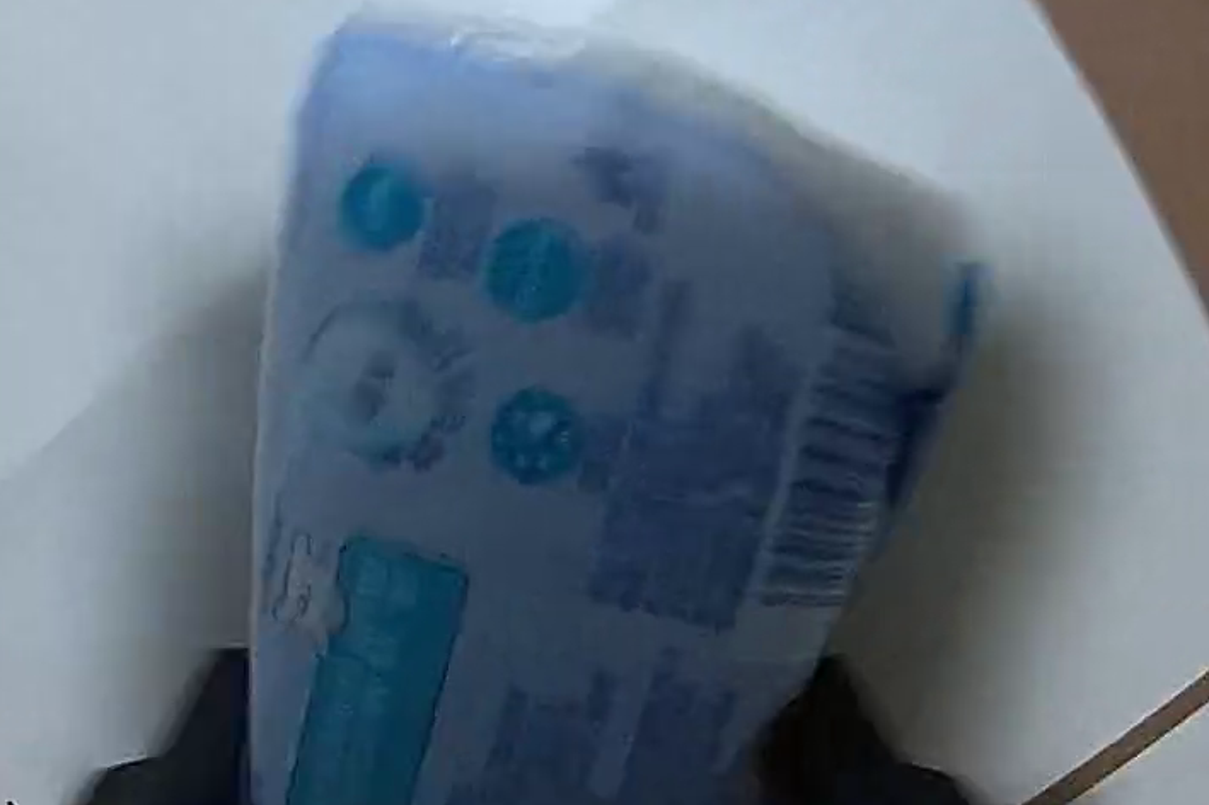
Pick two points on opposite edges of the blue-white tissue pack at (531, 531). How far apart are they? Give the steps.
True size ≈ 5.3 cm
Opposite edges: (257, 471), (843, 601)
Apparent size = √((843 − 257)² + (601 − 471)²) = 600 px
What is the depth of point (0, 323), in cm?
11.9
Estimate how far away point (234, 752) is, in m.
0.10
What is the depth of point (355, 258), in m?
0.08
